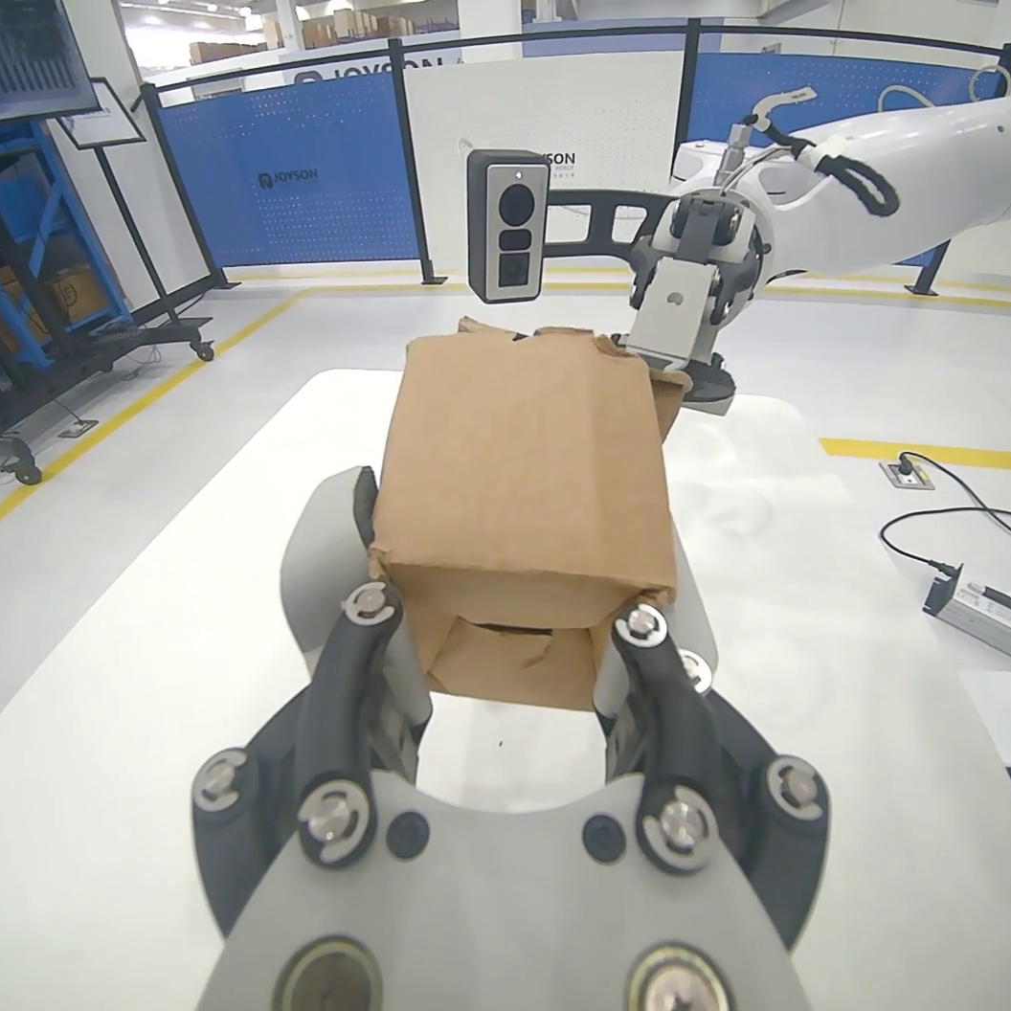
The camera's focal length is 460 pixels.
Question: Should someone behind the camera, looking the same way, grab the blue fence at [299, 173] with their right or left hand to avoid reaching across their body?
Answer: left

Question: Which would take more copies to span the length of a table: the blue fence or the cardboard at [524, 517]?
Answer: the cardboard

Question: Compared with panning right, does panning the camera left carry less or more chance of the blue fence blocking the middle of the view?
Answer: more

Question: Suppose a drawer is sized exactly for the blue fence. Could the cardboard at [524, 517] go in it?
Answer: yes

